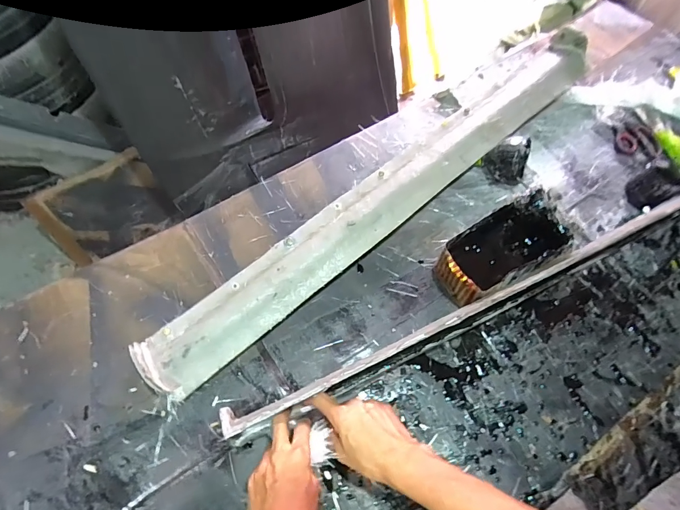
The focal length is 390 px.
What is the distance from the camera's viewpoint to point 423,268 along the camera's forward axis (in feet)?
2.171

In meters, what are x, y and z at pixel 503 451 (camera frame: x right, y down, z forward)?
(0.225, 0.269, 0.532)

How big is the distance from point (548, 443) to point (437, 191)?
0.422 meters

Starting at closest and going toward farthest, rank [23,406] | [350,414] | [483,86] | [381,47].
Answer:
[350,414] < [23,406] < [483,86] < [381,47]

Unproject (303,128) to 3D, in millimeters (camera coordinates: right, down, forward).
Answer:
(-115, -401, 1230)

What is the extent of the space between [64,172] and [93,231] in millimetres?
195

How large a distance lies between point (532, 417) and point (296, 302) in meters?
0.379

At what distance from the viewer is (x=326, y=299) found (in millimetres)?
636

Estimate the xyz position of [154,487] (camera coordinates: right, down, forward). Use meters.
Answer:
(-0.240, 0.300, 0.500)

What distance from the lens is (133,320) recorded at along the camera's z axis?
1.976 feet

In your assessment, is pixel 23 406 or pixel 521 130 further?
pixel 521 130

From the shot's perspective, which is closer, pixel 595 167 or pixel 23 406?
pixel 23 406

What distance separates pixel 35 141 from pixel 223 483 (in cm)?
114.1

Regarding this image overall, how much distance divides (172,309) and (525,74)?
817 mm

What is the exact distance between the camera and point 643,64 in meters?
0.865

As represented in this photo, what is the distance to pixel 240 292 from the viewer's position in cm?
59.2

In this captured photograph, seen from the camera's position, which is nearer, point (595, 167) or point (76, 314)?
point (76, 314)

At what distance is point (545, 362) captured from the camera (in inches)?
23.14

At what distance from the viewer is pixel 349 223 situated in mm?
639

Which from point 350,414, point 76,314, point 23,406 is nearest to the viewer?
point 350,414

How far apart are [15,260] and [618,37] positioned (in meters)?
1.934

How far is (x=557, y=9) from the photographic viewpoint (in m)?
1.733

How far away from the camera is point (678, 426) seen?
22.10 inches
